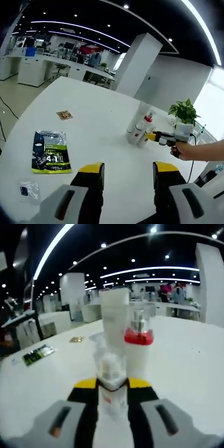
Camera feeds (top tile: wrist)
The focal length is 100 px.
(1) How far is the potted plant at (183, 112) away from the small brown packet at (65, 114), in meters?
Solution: My estimate is 1.080 meters.
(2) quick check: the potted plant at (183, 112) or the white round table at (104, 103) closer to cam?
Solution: The white round table sits closer.
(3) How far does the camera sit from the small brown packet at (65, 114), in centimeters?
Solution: Depth: 40.8 centimeters.
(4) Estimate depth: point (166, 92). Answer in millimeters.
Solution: Looks like 2666 millimeters.
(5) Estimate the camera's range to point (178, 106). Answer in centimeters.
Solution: Roughly 97.4 centimeters from the viewpoint.
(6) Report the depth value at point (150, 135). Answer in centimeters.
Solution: That's 38.1 centimeters.
